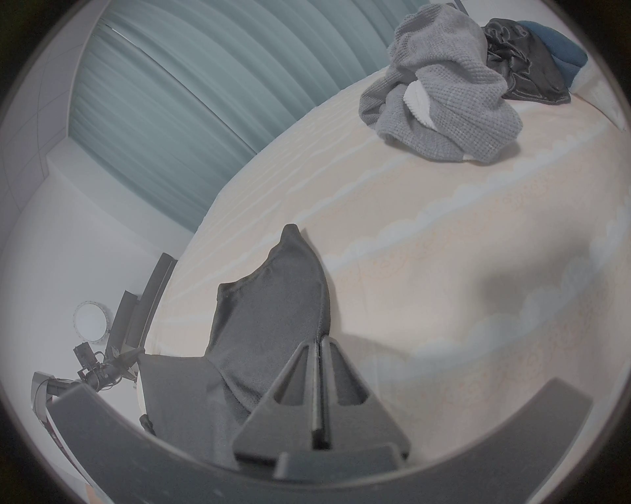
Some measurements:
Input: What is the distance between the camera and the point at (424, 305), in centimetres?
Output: 7.6 centimetres.
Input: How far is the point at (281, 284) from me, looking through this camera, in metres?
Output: 0.143 metres.
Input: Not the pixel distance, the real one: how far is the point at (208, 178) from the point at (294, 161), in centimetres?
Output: 155.1 centimetres.
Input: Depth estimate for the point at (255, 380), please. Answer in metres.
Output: 0.105 metres.
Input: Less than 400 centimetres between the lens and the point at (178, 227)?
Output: Yes.
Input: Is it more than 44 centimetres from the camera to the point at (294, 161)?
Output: No.
